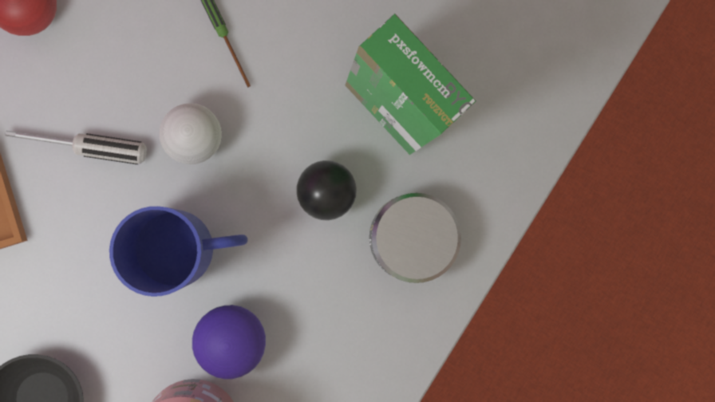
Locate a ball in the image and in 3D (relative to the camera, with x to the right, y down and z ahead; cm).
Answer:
[228,341], at (-11.3, 12.4, 75.1)

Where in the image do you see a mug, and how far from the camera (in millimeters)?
(163, 250), 812 millimeters

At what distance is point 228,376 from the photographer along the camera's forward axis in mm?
767

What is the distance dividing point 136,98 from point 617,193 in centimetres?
109.7

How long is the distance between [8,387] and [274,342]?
9.77 inches

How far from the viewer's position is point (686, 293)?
165.1cm

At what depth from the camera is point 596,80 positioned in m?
0.854

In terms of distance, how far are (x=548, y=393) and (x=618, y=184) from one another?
0.423 metres

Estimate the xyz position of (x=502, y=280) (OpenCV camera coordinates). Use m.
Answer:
(0.276, 0.151, 1.624)

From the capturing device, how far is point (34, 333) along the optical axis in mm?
804

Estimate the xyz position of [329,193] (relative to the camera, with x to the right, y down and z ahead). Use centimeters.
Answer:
(-2.5, -0.7, 77.3)

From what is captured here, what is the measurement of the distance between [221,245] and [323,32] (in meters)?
0.244

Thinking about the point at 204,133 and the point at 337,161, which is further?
the point at 337,161

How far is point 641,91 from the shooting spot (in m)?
1.659

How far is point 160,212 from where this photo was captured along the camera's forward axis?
0.781m

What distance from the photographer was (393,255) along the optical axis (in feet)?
2.615

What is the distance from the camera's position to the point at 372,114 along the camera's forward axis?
0.833 metres

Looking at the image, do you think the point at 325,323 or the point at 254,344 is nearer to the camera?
the point at 254,344

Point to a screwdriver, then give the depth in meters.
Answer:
(96, 146), 0.794 meters

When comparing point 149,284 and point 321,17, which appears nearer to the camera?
point 149,284
